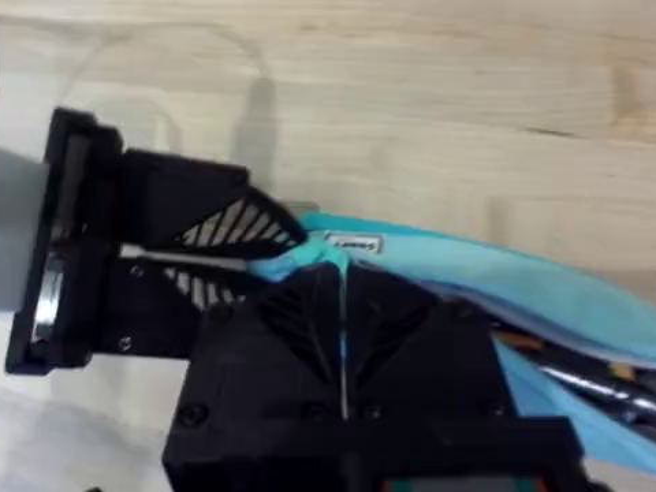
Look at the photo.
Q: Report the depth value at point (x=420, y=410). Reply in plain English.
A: In this image, the depth of point (x=420, y=410) is roughly 11.2 cm.
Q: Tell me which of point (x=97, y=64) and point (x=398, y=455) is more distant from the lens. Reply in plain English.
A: In terms of distance to the camera, between point (x=97, y=64) and point (x=398, y=455) the larger belongs to point (x=97, y=64).
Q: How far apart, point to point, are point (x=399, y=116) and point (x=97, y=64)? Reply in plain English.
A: The distance from point (x=399, y=116) to point (x=97, y=64) is 23.2 cm.
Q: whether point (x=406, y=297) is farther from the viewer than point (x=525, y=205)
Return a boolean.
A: false
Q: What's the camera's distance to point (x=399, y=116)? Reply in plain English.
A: The camera is separated from point (x=399, y=116) by 32.5 cm.
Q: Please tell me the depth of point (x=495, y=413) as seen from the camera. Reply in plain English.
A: Point (x=495, y=413) lies at roughly 11.1 cm from the camera.
